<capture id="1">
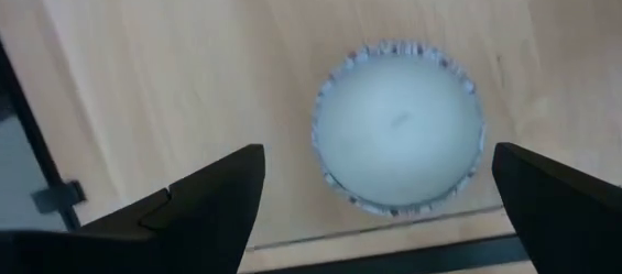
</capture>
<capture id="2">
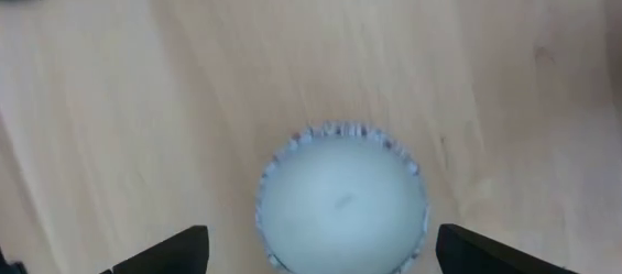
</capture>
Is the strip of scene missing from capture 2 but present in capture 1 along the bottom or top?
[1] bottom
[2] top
[1]
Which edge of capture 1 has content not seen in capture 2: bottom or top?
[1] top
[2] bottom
[2]
